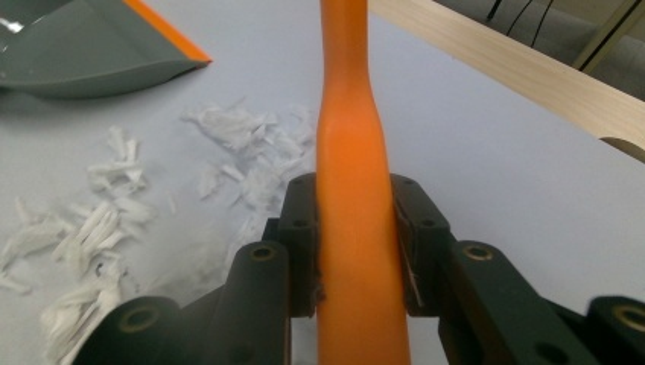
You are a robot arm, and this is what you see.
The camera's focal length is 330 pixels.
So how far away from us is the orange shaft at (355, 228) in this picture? 0.083 m
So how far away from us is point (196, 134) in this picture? 0.235 m
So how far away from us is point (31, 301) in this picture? 0.171 m
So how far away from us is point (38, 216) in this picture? 0.197 m
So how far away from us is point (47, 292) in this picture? 0.173 m
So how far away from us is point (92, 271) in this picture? 0.180 m
